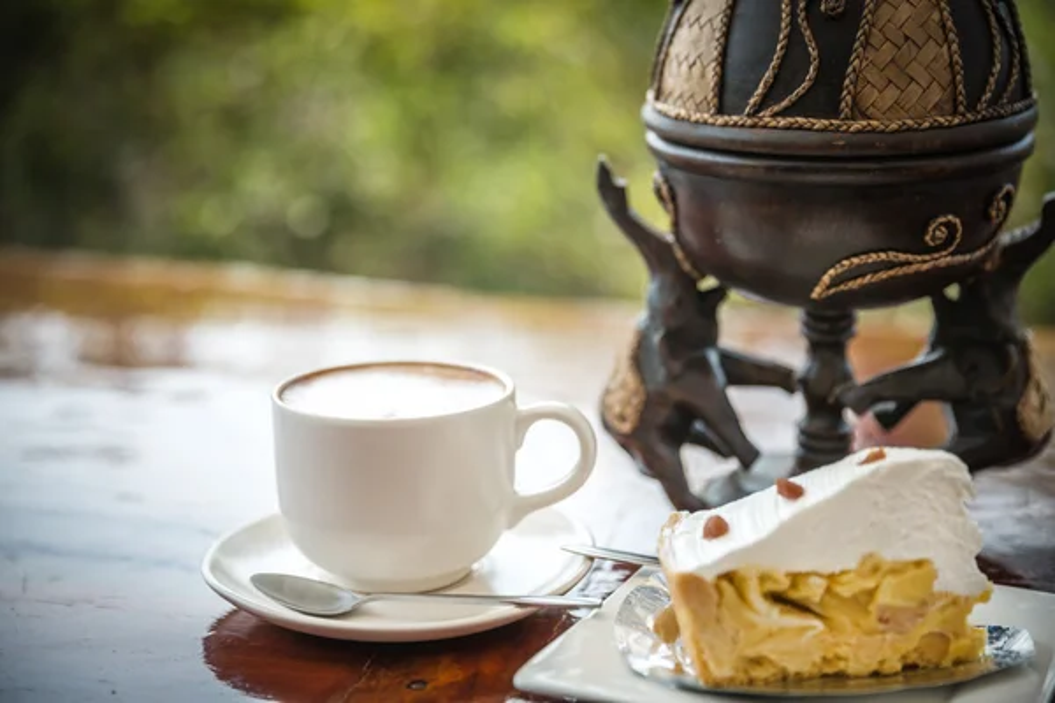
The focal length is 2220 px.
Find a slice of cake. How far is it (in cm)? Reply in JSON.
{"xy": [832, 572], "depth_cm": 74.1}
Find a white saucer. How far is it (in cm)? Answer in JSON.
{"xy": [403, 621], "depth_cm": 78.8}
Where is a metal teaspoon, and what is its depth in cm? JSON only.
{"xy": [349, 601], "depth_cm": 79.5}
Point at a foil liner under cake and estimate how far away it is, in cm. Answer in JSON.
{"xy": [684, 675], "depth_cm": 74.1}
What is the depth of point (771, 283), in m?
0.872
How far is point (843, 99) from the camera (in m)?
0.826
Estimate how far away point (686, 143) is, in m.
0.865
